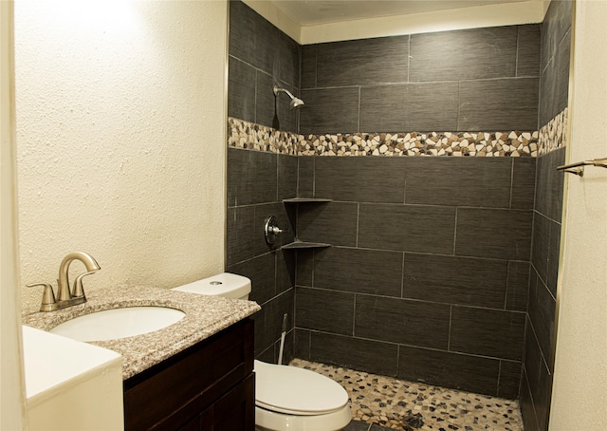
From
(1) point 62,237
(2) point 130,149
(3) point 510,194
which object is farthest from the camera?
(3) point 510,194

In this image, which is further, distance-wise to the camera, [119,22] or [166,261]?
[166,261]

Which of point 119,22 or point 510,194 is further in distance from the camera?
point 510,194

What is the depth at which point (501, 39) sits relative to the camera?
2498mm

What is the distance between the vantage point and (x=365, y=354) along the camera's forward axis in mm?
2895

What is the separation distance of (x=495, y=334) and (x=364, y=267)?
0.87m

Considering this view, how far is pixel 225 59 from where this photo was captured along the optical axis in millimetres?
2146

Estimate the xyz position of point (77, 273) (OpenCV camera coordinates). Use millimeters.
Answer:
(-730, 188, 1408)

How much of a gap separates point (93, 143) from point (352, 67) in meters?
1.84

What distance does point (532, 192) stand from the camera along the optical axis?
8.21 ft

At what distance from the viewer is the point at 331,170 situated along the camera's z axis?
9.52ft

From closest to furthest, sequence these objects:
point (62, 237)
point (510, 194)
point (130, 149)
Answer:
point (62, 237)
point (130, 149)
point (510, 194)

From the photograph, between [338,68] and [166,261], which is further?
[338,68]

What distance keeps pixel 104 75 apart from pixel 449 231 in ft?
6.70

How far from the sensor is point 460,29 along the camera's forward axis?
8.45 ft

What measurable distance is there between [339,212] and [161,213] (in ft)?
4.56

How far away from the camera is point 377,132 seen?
2771mm

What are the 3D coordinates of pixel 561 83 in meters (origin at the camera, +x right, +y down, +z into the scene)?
(1.05, -0.54, 1.77)

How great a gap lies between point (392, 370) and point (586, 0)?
225 cm

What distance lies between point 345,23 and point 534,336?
214cm

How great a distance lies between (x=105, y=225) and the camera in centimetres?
150

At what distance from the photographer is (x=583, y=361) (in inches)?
46.6

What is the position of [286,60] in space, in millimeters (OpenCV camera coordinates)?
(-105, -978, 2750)
